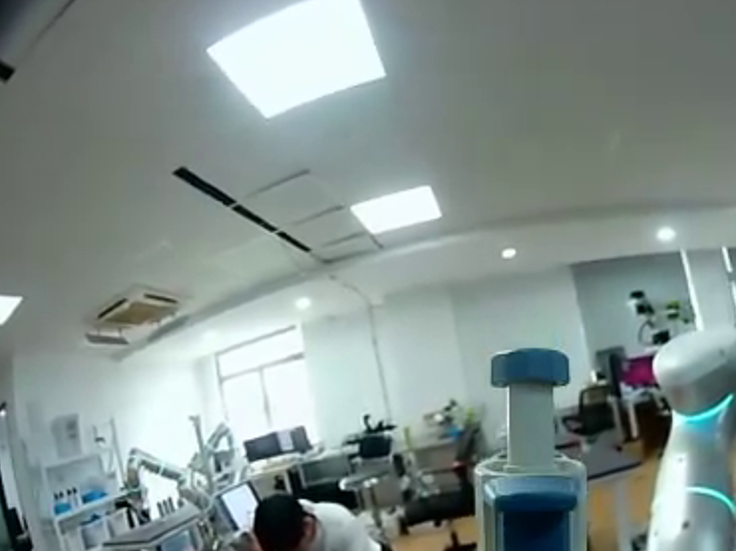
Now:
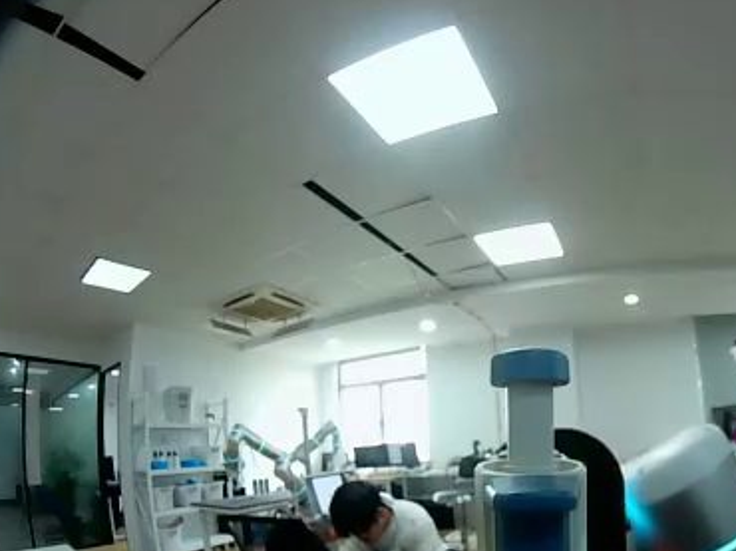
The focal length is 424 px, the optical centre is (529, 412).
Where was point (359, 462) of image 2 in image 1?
[250, 456]
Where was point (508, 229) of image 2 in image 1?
[386, 196]
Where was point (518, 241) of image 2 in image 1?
[395, 207]
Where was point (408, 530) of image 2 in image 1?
[335, 533]
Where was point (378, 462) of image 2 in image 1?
[270, 452]
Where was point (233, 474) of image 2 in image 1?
[138, 503]
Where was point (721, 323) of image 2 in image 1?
[599, 268]
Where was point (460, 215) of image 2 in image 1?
[337, 187]
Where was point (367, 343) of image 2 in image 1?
[242, 330]
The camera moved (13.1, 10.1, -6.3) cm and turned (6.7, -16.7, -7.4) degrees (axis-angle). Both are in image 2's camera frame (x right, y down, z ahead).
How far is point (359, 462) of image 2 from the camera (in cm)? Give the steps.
Same point in image 1: (250, 456)
Lens distortion: too large to triangulate
Depth by eye ≈ 576.2 cm
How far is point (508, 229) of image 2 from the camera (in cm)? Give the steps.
Same point in image 1: (386, 196)
Lens distortion: too large to triangulate
Depth by eye ≈ 285.9 cm
